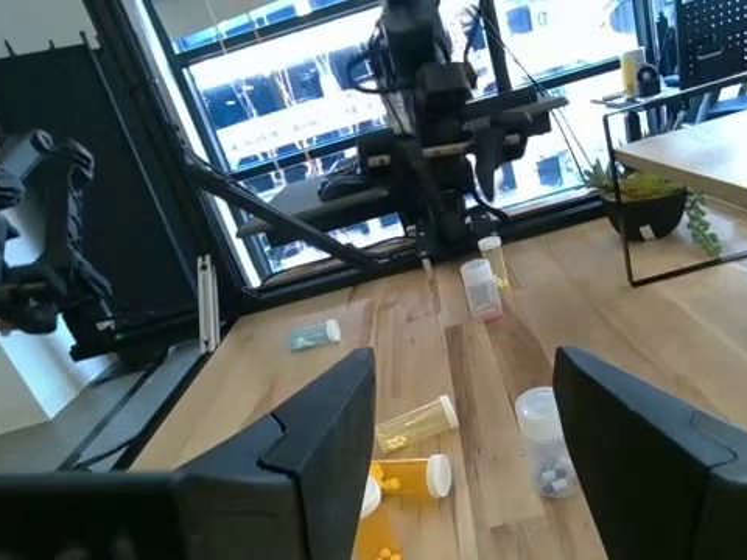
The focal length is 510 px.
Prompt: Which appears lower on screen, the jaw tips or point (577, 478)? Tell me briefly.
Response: Point (577, 478) is lower in the photo.

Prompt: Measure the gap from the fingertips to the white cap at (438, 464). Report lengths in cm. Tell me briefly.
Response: That's about 24.1 centimetres.

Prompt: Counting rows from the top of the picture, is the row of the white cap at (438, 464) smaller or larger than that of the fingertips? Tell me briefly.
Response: The row number is larger for the white cap at (438, 464).

